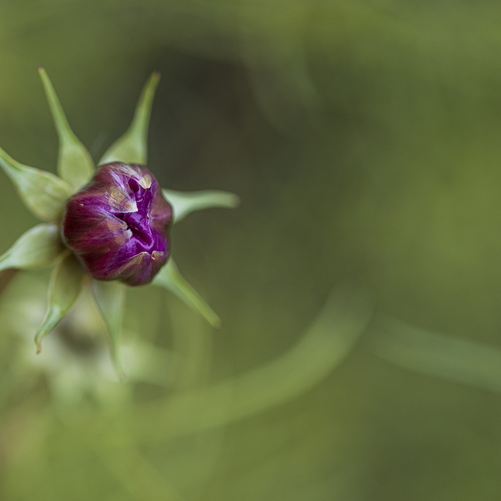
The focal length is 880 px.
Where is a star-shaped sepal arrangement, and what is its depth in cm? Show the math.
Pixel: (99, 222)
Opposite edges: (41, 67), (117, 364)
Span in pixels = sqrt((117 - 41)^2 + (364 - 67)^2) = 307 px
Actual span: about 2.5 cm
Distance = focal length * actual span / span in pixels = 880 * 2.5 / 307 = 7.2 cm
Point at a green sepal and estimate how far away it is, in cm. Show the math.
Pixel: (68, 143)
Opposite edges: (40, 66), (82, 186)
Span in pixels = sqrt((82 - 40)^2 + (186 - 66)^2) = 127 px
Actual span: about 1.1 cm
Distance = focal length * actual span / span in pixels = 880 * 1.1 / 127 = 7.6 cm
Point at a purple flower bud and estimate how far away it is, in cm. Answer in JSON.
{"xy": [120, 224], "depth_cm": 6.9}
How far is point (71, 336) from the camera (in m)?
0.098
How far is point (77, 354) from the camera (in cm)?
9.9
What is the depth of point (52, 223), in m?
0.074
